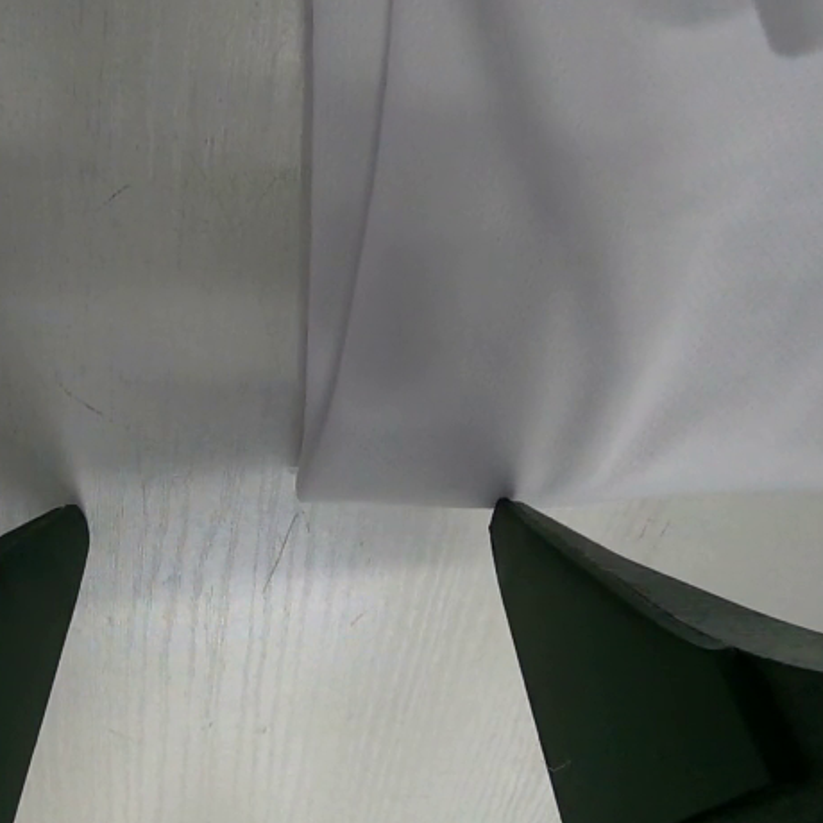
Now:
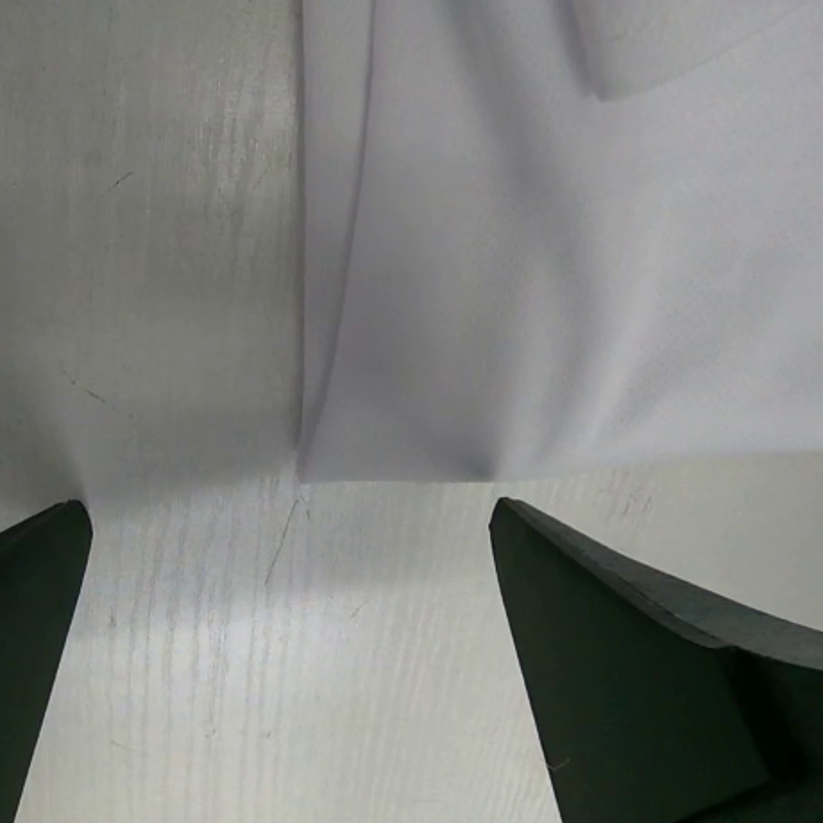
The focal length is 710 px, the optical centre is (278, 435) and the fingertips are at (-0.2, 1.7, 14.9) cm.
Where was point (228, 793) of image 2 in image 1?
[223, 781]
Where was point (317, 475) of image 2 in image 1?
[318, 495]
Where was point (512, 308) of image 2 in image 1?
[528, 340]
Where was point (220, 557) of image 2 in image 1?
[219, 564]
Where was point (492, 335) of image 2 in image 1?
[506, 366]
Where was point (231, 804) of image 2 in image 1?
[227, 791]
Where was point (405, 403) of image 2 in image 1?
[411, 427]
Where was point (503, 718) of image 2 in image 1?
[503, 722]
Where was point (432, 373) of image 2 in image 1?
[441, 400]
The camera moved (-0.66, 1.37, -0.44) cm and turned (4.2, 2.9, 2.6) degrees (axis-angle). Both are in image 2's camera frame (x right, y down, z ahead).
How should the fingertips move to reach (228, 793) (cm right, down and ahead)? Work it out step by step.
Same point in image 1: (223, 781)
Lens distortion: small
With the camera's turn undone = (223, 781) rotated by (-4.2, -2.9, -2.6) degrees = (201, 853)
Shift in y = 853 - 793 = 60 px
Pixels from centre = 853 - 435 = 418 px
Depth = (focal length · move down - pixels from centre · move ahead) / shift = (710 · 1.37 - 418 · (-0.44)) / 60 = (972.7 - (-183.92)) / 60 = 1156.62 / 60 = 19.3 cm
Right of the camera = (x - centre x) · depth / focal length = (228 - 278) · 19.3 / 710 = -1.4 cm
Down from the camera = (y - centre y) · depth / focal length = (793 - 435) · 19.3 / 710 = 9.7 cm
From the fingertips = (right, down, depth) - fingertips = (-1.4, 9.7, 19.3) - (-0.2, 1.7, 14.9) = (-1.2, 8.0, 4.4) cm
Between the fingers? no
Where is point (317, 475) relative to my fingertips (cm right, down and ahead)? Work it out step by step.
Same point in image 1: (318, 495)
Lens distortion: small
With the camera's turn undone = (318, 495) rotated by (-4.2, -2.9, -2.6) degrees = (286, 547)
Shift in y = 547 - 475 = 72 px
Pixels from centre = 547 - 435 = 112 px
Depth = (focal length · move down - pixels from centre · move ahead) / shift = (710 · 1.37 - 112 · (-0.44)) / 72 = (972.7 - (-49.28)) / 72 = 1021.98 / 72 = 14.2 cm
Right of the camera = (x - centre x) · depth / focal length = (317 - 278) · 14.2 / 710 = 0.8 cm
Down from the camera = (y - centre y) · depth / focal length = (475 - 435) · 14.2 / 710 = 0.8 cm
From the fingertips = (right, down, depth) - fingertips = (0.8, 0.8, 14.2) - (-0.2, 1.7, 14.9) = (1.0, -0.9, -0.7) cm
Between the fingers? maybe
